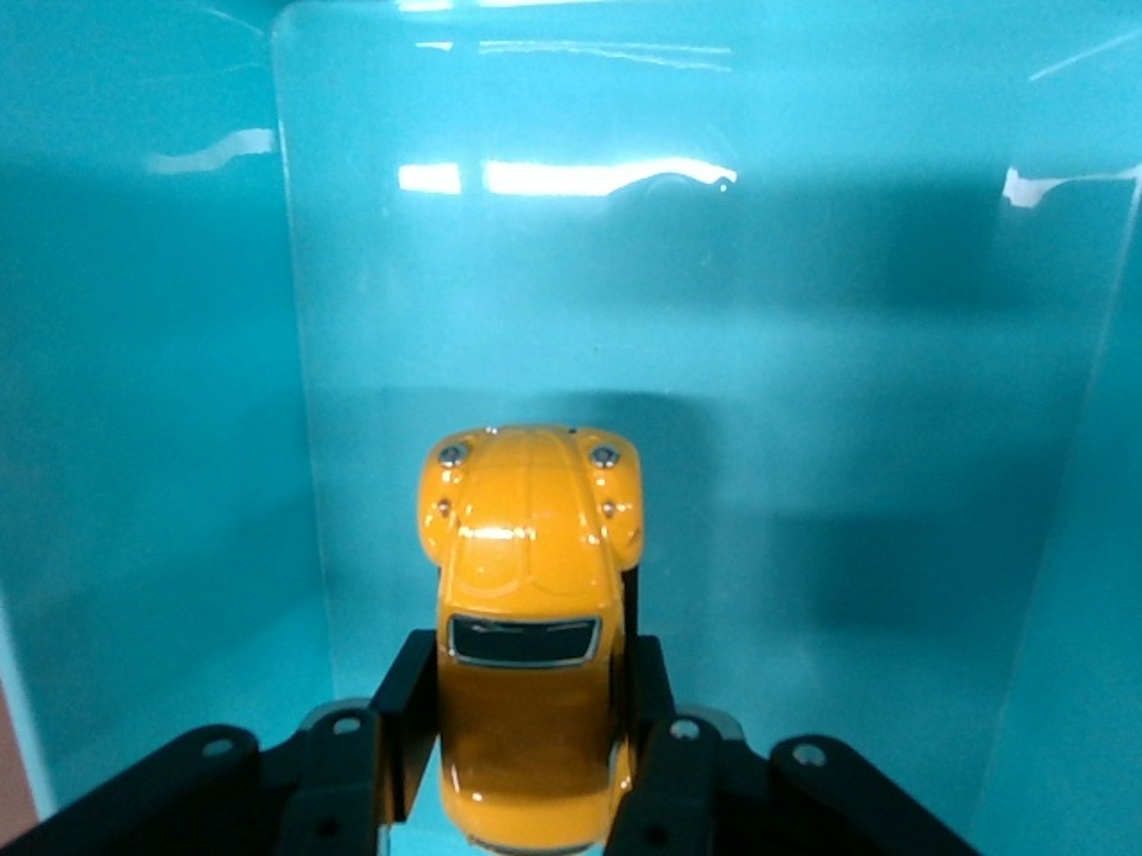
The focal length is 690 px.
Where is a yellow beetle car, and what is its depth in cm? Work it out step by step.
Pixel: (529, 507)
Opposite edges: (438, 641), (623, 641)
Apparent size = 623 − 438 = 185 px
Physical size ≈ 3.6 cm
Distance = focal length × physical size / apparent size = 690 × 3.6 / 185 = 13.4 cm
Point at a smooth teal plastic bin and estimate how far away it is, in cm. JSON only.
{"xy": [810, 248], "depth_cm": 17.8}
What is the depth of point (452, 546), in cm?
13.5
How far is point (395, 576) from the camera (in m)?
0.23
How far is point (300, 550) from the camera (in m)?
0.22
